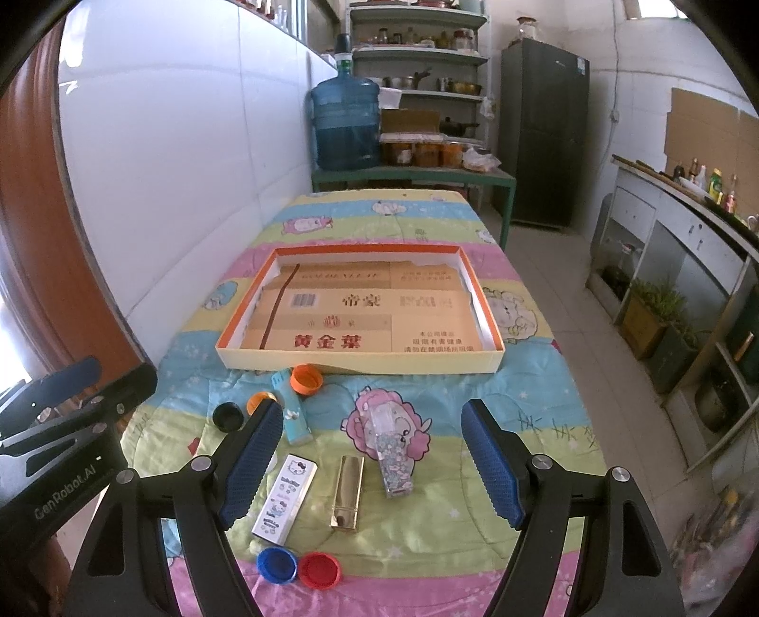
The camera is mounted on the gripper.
(1) Applying a synthetic depth-of-field filter focused right near the lens, which would lose more detail, the black cap at pixel 228,415 or the red cap at pixel 318,568?
Solution: The black cap
(2) Which side edge, left or right, would the black cap at pixel 228,415 leave the frame through if it took the shortest horizontal path out?
Solution: Left
(3) To focus on the red cap at pixel 318,568 instead of the light-blue lighter at pixel 291,413, should a photographer set the lens farther or nearer?
Solution: Nearer
(4) A list sorted from nearest to farthest from the camera puts the light-blue lighter at pixel 291,413 before the blue cap at pixel 277,565. Is that order correct or wrong?
Solution: Wrong
(5) If you convert top-origin pixel y to y-up coordinates using y' = height - y, which has the smaller y', the orange cap at pixel 307,380 or the red cap at pixel 318,568?
Solution: The red cap
(6) First claim: the blue cap at pixel 277,565 is nearer the camera than the orange cap at pixel 307,380. Second claim: the orange cap at pixel 307,380 is nearer the camera than the blue cap at pixel 277,565. Which is false, the first claim or the second claim?
Solution: The second claim
